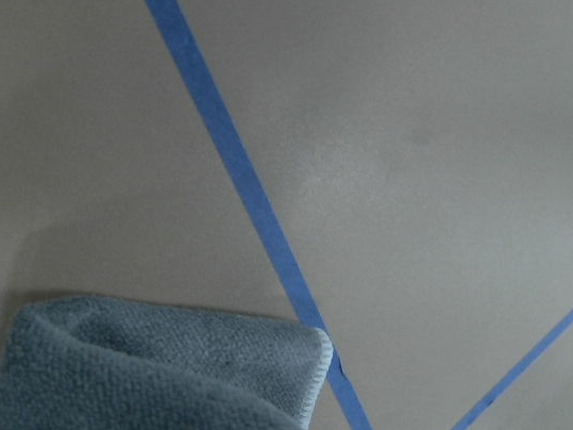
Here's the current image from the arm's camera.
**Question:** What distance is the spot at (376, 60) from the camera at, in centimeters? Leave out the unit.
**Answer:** 21.2

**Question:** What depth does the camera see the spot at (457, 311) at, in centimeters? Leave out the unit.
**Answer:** 27.3

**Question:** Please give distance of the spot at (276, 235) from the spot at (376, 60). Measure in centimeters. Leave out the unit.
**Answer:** 8.6

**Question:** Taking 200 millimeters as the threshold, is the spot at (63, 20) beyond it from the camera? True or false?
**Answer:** False

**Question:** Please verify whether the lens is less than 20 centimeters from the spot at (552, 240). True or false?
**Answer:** False

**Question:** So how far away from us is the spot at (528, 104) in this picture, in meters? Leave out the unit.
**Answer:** 0.267

